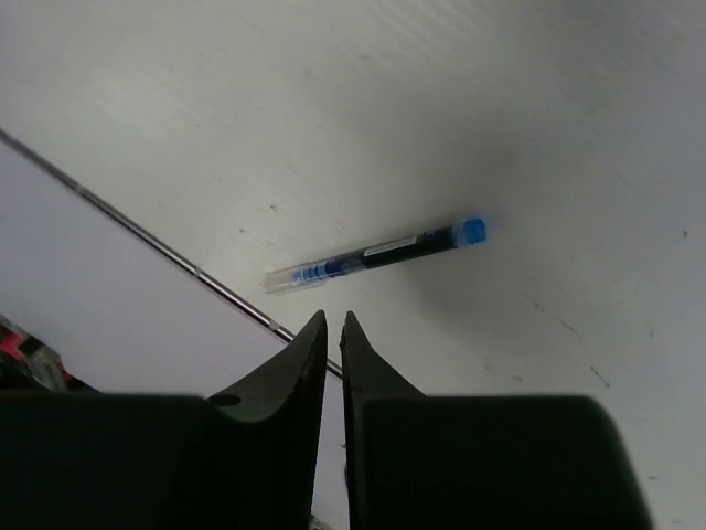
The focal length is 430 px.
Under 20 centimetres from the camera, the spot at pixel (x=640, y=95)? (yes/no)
Yes.

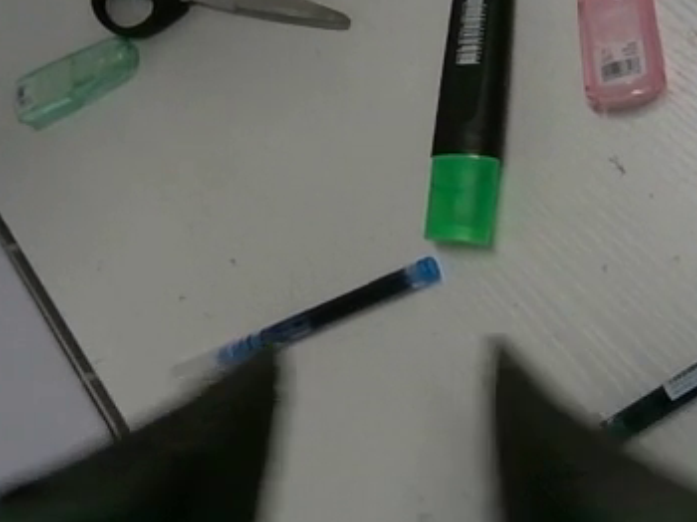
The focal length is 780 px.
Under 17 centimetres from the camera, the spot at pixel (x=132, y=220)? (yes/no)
No.

